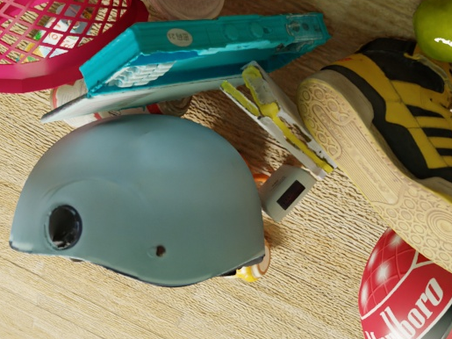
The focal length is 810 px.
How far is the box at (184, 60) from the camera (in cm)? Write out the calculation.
Edges: (40, 121), (329, 36)
Real size across the view ≈ 27.8 cm
Apparent size = sqrt((329 - 40)^2 + (121 - 36)^2) = 301 px
Distance from the camera = focal length * real size / apparent size = 810 * 27.8 / 301 = 74.8 cm
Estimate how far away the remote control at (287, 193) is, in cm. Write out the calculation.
Edges: (305, 170), (265, 213)
Real size across the view ≈ 6.4 cm
Apparent size = sqrt((305 - 265)^2 + (213 - 170)^2) = 59 px
Distance from the camera = focal length * real size / apparent size = 810 * 6.4 / 59 = 87.9 cm
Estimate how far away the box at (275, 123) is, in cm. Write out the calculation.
Edges: (241, 76), (334, 169)
Real size across the view ≈ 12.6 cm
Apparent size = sqrt((334 - 241)^2 + (169 - 76)^2) = 132 px
Distance from the camera = focal length * real size / apparent size = 810 * 12.6 / 132 = 77.3 cm
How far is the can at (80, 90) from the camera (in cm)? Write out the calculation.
Edges: (57, 119), (189, 105)
Real size across the view ≈ 14.9 cm
Apparent size = sqrt((189 - 57)^2 + (119 - 105)^2) = 133 px
Distance from the camera = focal length * real size / apparent size = 810 * 14.9 / 133 = 90.7 cm
